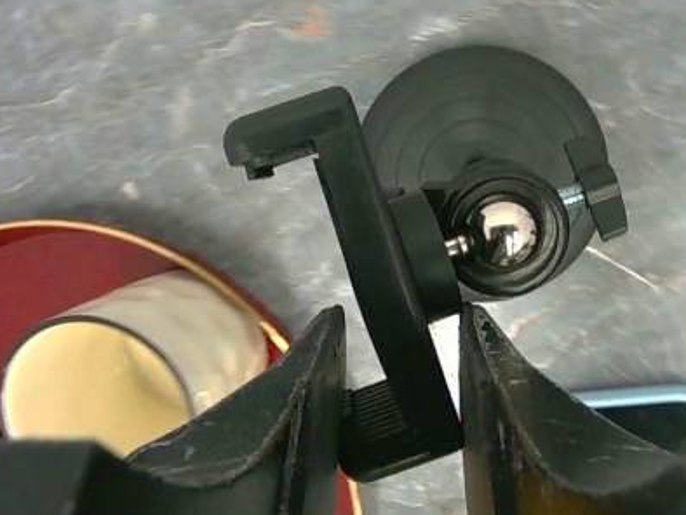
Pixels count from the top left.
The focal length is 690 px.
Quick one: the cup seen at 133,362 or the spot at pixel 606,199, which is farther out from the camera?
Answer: The cup seen at 133,362
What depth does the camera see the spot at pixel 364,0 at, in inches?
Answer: Around 12.0 inches
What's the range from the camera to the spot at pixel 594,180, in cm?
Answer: Around 13.6 centimetres
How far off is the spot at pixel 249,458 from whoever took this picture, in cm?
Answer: Around 7.1 centimetres
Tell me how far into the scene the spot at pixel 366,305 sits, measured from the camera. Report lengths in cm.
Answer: Around 12.2 centimetres
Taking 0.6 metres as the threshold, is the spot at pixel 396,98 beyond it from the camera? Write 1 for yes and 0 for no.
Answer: 0
